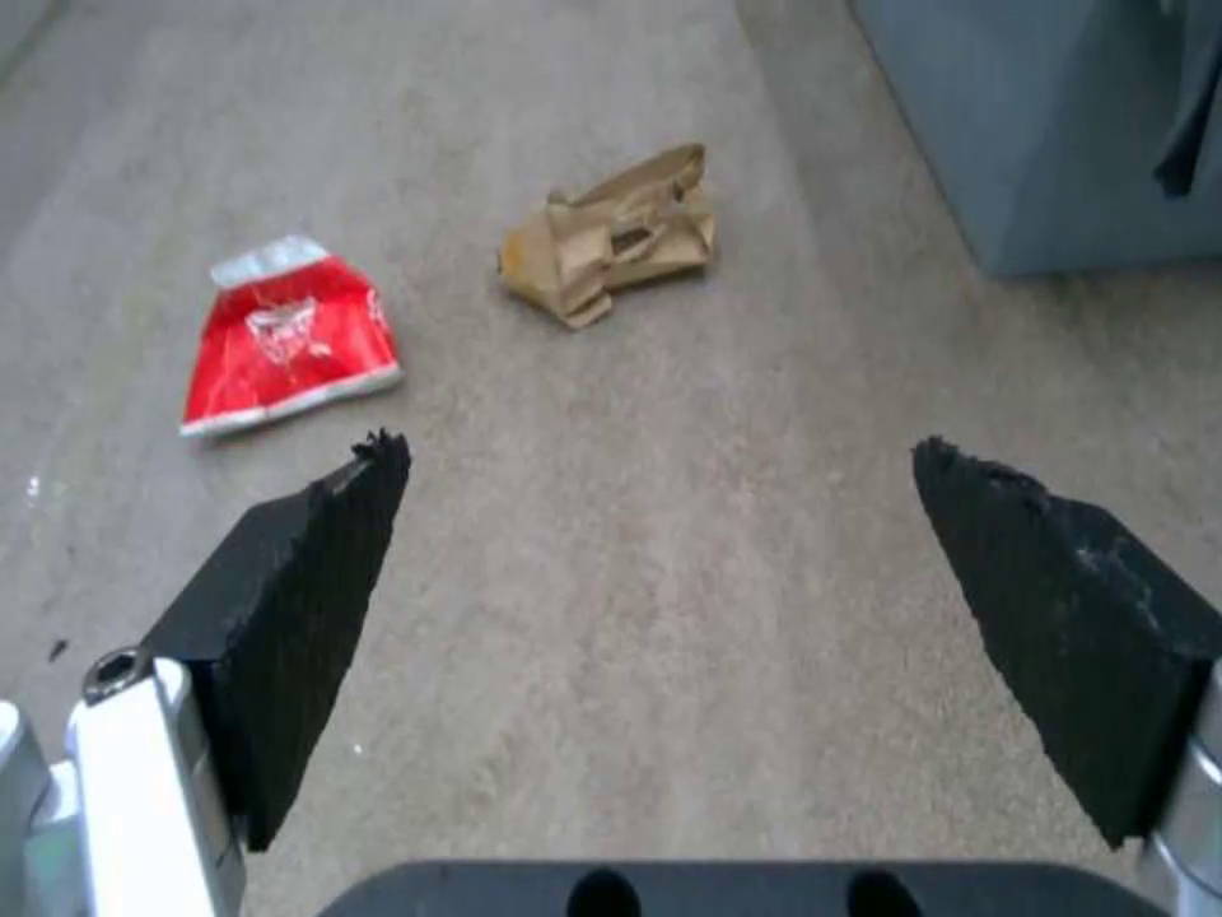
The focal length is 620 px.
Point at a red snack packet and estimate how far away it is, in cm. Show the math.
Position in the image: (290, 334)
Opposite edges: (196, 353), (378, 300)
Size in the image = sqrt((378 - 196)^2 + (353 - 300)^2) = 190 px
Real size ≈ 14.2 cm
Distance from the camera = focal length * real size / size in the image = 620 * 14.2 / 190 = 46.3 cm
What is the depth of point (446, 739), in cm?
34.4
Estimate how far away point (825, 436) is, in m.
0.42
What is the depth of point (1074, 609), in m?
0.08
